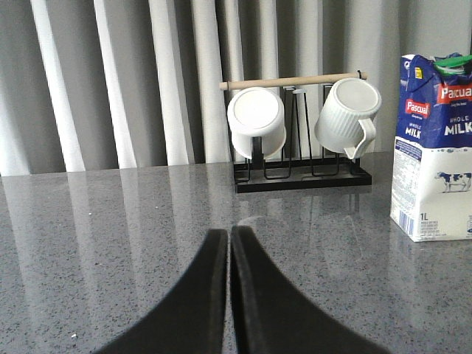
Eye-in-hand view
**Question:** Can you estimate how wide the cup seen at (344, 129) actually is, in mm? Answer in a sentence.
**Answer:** The cup seen at (344, 129) measures 83 millimetres across.

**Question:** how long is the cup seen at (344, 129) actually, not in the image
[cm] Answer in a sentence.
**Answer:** The actual length of the cup seen at (344, 129) is close to 12.0 centimetres.

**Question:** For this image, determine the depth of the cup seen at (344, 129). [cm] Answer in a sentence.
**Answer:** Looking through the camera, the cup seen at (344, 129) is about 54.9 centimetres away.

